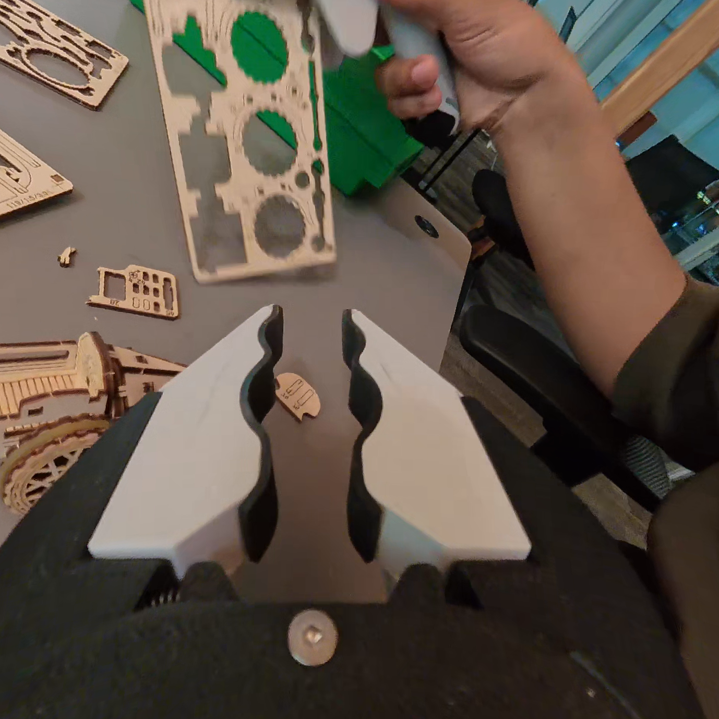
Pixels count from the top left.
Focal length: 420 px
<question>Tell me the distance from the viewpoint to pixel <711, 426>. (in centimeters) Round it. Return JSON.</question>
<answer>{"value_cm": 31}</answer>
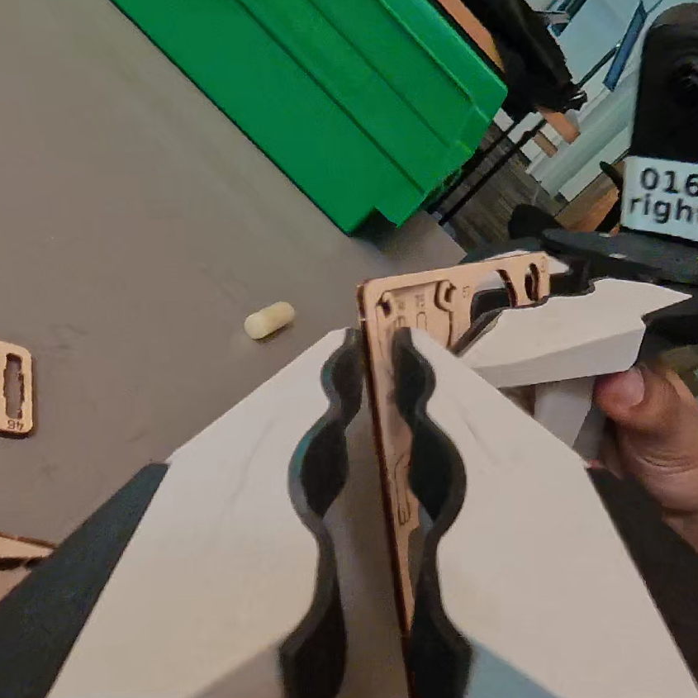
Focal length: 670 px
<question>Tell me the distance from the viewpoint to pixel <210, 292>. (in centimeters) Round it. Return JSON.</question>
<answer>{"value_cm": 26}</answer>
